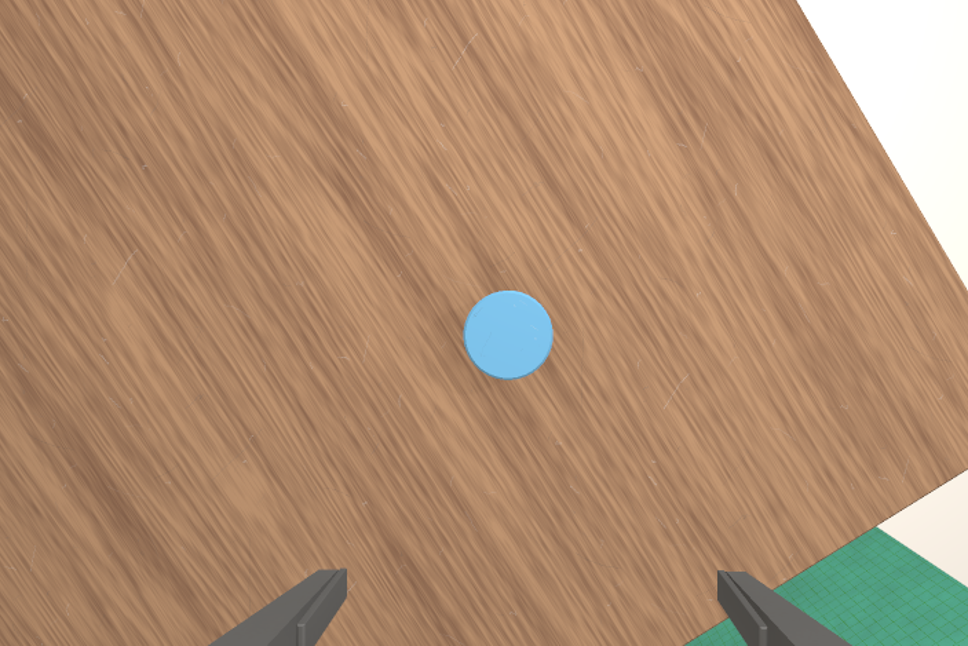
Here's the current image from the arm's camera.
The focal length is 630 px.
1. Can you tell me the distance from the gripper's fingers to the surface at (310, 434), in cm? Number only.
28.1
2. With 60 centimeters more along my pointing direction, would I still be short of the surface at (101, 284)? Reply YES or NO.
NO
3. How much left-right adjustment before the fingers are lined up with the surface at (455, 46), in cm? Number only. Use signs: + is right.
-4.5
